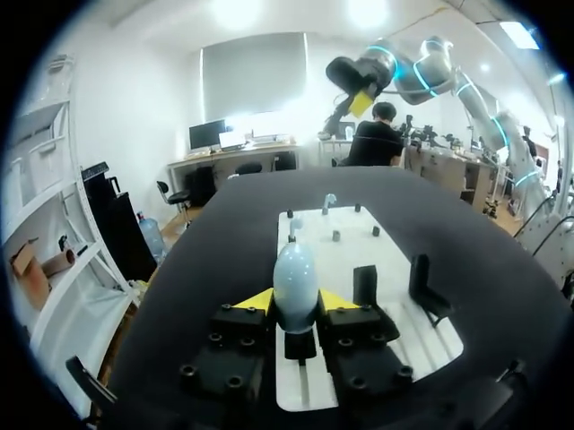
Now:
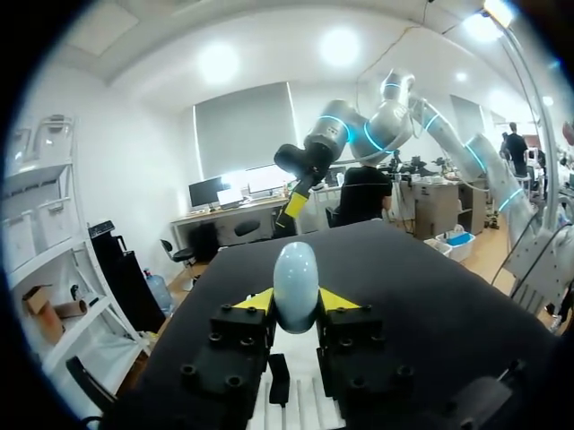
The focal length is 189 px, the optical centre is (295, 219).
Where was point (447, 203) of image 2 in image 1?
[452, 178]
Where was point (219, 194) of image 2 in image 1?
[220, 137]
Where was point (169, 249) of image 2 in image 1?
[164, 191]
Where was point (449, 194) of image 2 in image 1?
[456, 170]
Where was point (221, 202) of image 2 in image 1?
[222, 144]
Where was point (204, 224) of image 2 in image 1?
[202, 167]
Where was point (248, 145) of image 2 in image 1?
[256, 90]
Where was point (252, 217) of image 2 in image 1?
[254, 159]
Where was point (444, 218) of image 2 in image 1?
[448, 190]
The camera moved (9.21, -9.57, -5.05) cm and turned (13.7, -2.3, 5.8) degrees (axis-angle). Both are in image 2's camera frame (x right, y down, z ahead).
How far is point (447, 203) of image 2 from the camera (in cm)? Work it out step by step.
Same point in image 1: (452, 178)
Lens distortion: too large to triangulate
Estimated depth ≈ 136.2 cm
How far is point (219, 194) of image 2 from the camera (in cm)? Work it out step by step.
Same point in image 1: (220, 137)
Lens distortion: too large to triangulate
Estimated depth ≈ 228.7 cm
